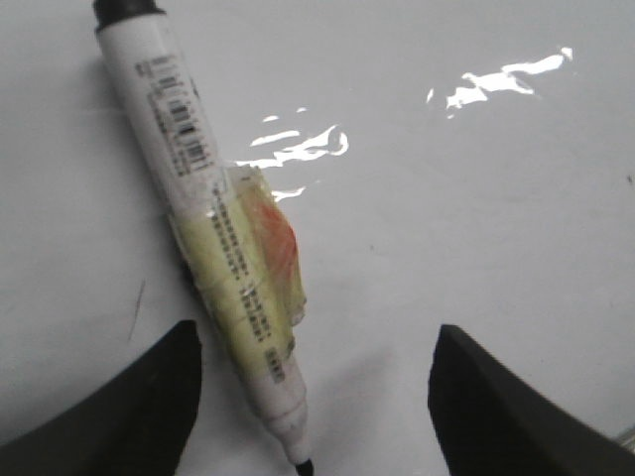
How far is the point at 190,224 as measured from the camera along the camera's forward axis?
4.24 inches

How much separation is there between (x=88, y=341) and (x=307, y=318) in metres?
0.061

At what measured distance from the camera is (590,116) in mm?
177

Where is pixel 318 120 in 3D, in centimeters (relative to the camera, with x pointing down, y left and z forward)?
(-2.9, 0.0, 14.4)

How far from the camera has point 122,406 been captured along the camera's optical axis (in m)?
0.077

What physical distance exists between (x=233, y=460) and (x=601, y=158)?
164mm

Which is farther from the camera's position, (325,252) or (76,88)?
(325,252)

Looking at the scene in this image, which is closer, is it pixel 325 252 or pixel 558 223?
pixel 325 252

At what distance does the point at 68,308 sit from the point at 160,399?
0.188ft

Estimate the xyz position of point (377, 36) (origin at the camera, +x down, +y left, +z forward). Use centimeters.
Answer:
(-5.4, -1.8, 14.7)

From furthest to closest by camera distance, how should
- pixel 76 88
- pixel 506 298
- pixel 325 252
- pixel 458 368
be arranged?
pixel 506 298 → pixel 325 252 → pixel 76 88 → pixel 458 368

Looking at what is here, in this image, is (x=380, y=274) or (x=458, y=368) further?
(x=380, y=274)

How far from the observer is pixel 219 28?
0.132 metres

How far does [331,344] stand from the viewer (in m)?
0.156

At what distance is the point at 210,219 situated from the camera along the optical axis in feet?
0.355

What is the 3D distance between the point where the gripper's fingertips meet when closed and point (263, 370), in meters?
0.014

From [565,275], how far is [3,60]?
0.189 m

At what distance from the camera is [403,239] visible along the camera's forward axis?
159 mm

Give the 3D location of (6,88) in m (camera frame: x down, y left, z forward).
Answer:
(-0.031, 0.075, 0.118)

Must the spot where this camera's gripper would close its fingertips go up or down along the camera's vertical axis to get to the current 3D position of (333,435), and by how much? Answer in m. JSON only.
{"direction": "down", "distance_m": 0.038}

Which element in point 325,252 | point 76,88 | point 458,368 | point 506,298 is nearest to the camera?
point 458,368

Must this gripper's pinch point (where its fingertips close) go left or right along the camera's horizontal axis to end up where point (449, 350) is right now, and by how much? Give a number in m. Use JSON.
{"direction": "right", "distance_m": 0.028}

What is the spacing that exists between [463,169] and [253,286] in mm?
86

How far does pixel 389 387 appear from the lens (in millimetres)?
165

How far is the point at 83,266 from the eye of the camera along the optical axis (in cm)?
12.9

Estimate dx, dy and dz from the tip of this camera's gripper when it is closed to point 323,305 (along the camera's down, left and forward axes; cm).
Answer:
(-0.6, -0.2, 3.7)
